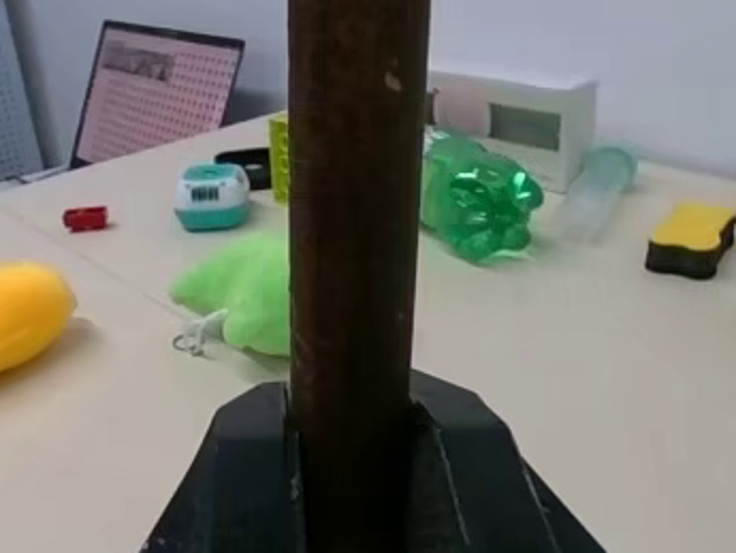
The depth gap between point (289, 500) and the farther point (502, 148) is 598 mm.
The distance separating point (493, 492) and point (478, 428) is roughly 9 mm.
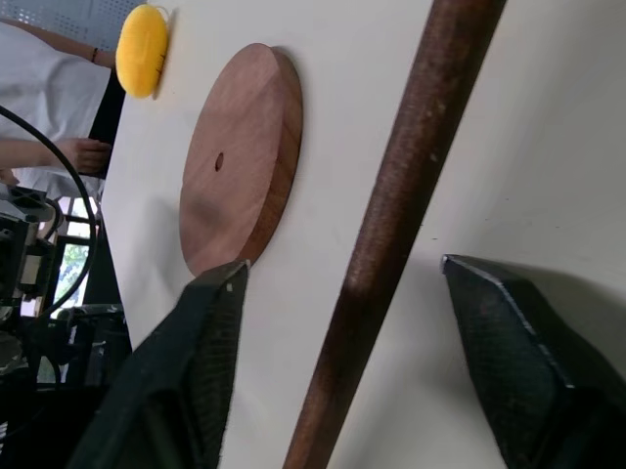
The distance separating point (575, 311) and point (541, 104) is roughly 51 mm.
